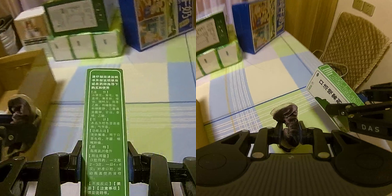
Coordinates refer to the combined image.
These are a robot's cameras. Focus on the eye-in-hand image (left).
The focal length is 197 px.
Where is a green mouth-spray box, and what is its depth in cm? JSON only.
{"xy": [105, 127], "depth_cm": 12.4}
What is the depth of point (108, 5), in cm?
59.7
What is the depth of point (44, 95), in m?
0.51
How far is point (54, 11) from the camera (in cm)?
58.2
